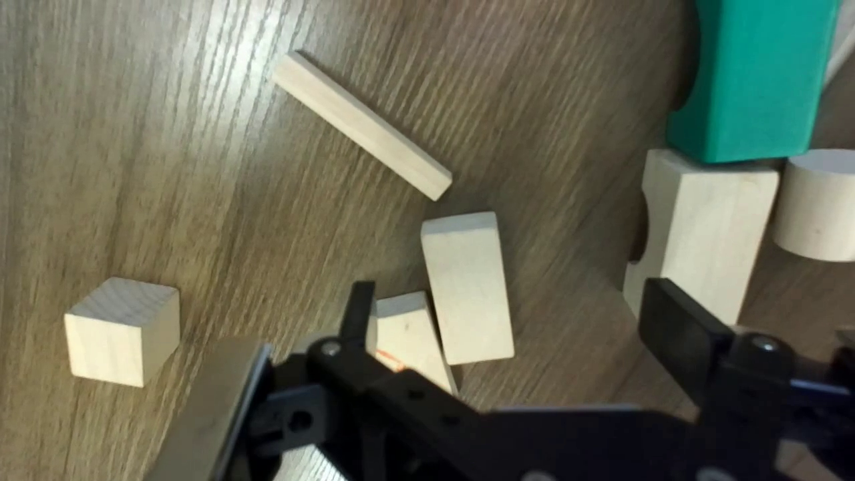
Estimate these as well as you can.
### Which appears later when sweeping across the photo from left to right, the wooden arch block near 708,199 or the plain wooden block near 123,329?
The wooden arch block

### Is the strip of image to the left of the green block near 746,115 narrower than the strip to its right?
No

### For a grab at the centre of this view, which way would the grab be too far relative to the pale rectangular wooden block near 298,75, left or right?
Right

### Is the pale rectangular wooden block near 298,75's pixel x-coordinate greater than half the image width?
No

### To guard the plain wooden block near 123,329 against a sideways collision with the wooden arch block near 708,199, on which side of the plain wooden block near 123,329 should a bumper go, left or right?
Right

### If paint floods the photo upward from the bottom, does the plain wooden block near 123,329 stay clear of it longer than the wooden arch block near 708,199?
No

